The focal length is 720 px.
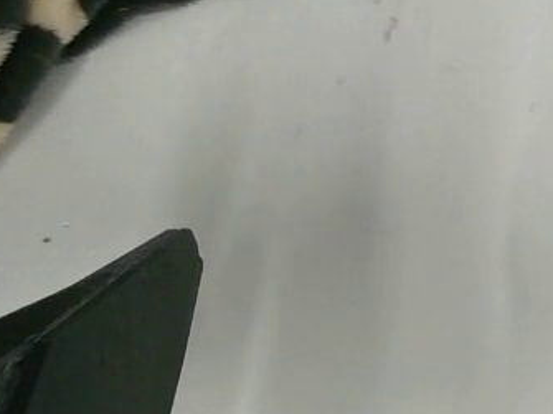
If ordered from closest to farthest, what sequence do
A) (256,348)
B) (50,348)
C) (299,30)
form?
(50,348), (256,348), (299,30)

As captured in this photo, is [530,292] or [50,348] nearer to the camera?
[50,348]

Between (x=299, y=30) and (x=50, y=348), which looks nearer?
(x=50, y=348)

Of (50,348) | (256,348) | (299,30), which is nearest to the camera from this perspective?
(50,348)

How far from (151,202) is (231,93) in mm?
45

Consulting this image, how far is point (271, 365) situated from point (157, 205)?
0.062 metres

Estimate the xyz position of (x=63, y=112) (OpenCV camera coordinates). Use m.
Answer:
(-0.066, -0.031, 0.240)

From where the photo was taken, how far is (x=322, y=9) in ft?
0.828

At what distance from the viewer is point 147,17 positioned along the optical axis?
0.248 meters

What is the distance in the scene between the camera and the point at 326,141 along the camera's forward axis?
0.800 ft

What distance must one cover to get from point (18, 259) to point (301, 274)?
0.278 feet

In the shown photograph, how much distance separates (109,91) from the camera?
242mm

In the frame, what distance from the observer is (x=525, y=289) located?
9.42 inches

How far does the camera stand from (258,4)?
0.251 meters

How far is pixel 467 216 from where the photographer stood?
24.2cm

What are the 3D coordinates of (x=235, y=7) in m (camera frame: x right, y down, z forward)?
(-0.014, -0.070, 0.250)

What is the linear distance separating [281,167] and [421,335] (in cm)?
7.3

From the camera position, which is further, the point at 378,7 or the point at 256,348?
the point at 378,7

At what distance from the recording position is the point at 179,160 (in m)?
0.239

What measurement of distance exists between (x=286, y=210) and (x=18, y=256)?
0.081 meters

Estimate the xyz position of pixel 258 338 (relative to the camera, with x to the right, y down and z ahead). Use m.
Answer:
(-0.005, 0.041, 0.231)

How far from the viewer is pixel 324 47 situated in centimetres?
25.0

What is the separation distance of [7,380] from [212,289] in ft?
0.490
